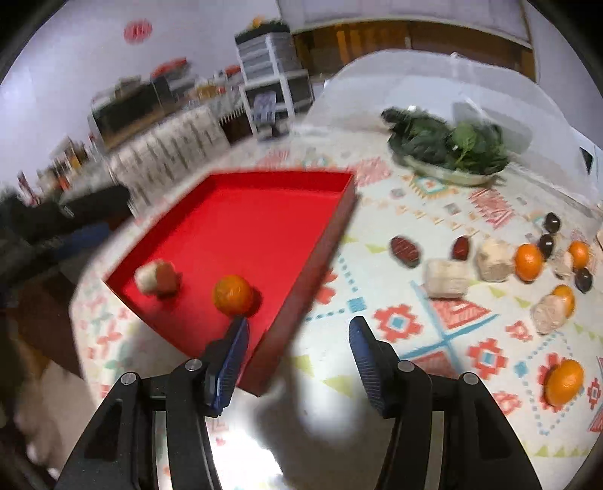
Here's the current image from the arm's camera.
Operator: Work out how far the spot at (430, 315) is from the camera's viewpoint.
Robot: The spot at (430, 315) sits about 0.151 m away.
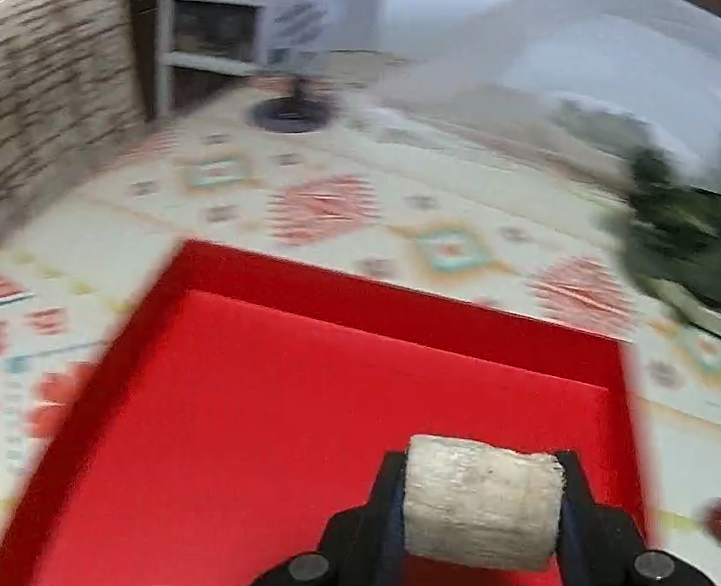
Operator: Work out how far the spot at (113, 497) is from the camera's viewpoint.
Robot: The spot at (113, 497) sits about 0.188 m away.
